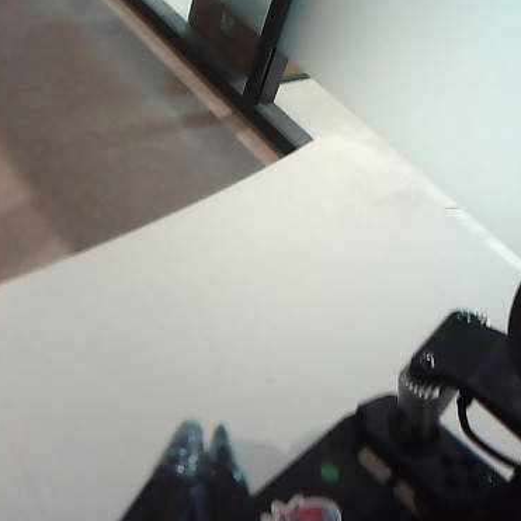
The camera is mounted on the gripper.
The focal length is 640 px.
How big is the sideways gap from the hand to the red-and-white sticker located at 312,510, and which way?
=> Right by 3.2 centimeters.
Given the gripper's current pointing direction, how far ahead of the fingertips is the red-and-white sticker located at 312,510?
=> 14.7 centimeters.
